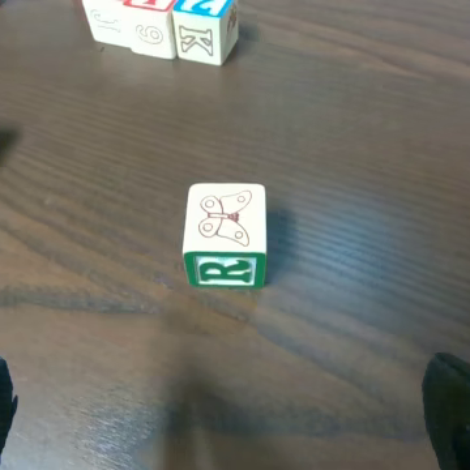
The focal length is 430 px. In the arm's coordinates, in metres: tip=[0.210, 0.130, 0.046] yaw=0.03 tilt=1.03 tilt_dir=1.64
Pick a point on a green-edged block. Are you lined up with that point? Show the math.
Green-edged block: at (217, 268)
Where the gripper would land if it went straight down: (224, 433)
Error right in the picture ≈ -0.001 m
Error up in the picture ≈ 0.055 m
Picture right, in the arm's axes = (cos(yaw), sin(yaw)) = (cos(0.03), sin(0.03)) = (1.000, 0.030)
Picture up, in the arm's axes = (-sin(yaw), cos(yaw)) = (-0.030, 1.000)
Move = error right × picture right + error up × picture up = -0.001 × (1.000, 0.030) + 0.055 × (-0.030, 1.000) = (-0.003, 0.055) m
Goal = tip + move = (0.210, 0.130) + (-0.003, 0.055) = (0.207, 0.185) m
Distance to move = √((-0.003)² + 0.055²) = 0.055 m
Lined up (within 0.02 m)? 0.055 ≥ 0.02, so no
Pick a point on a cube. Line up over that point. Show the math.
Cube: at (156, 28)
Where the gripper would land if it went straight down: (224, 433)
Error right in the picture ≈ -0.035 m
Error up in the picture ≈ 0.209 m
Picture right, in the arm's axes = (cos(yaw), sin(yaw)) = (cos(0.03), sin(0.03)) = (1.000, 0.030)
Picture up, in the arm's axes = (-sin(yaw), cos(yaw)) = (-0.030, 1.000)
Move = error right × picture right + error up × picture up = -0.035 × (1.000, 0.030) + 0.209 × (-0.030, 1.000) = (-0.041, 0.208) m
Goal = tip + move = (0.210, 0.130) + (-0.041, 0.208) = (0.169, 0.338) m
Distance to move = √((-0.041)² + 0.208²) = 0.212 m
Lined up before moving (within 0.02 m)? 0.212 ≥ 0.02, so no
